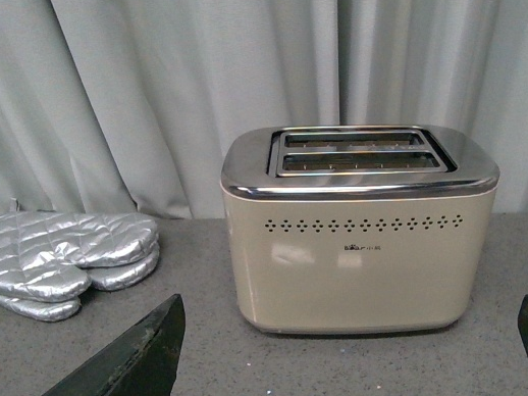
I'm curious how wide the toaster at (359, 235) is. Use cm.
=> 23.4cm
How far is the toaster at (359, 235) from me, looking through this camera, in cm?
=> 35.1cm
